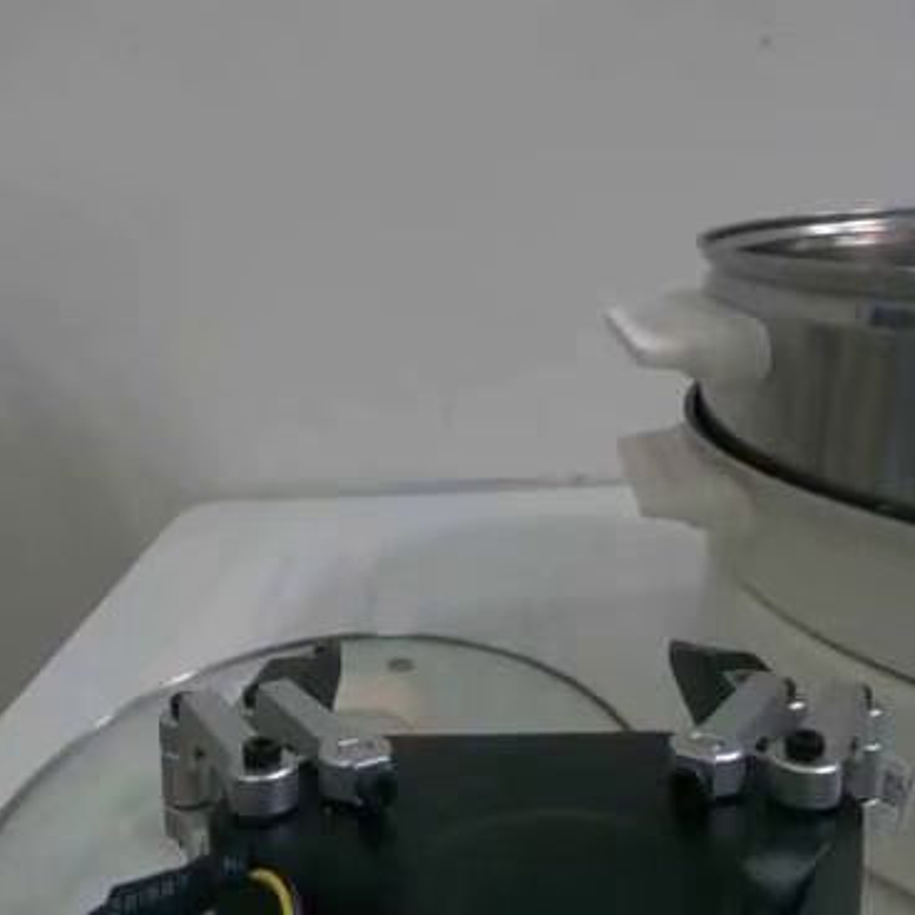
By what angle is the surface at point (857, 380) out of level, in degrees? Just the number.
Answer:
90
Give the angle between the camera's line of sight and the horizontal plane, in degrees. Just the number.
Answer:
20
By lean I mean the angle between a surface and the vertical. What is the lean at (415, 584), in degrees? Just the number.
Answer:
90
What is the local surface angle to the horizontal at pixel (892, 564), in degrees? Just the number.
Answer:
82
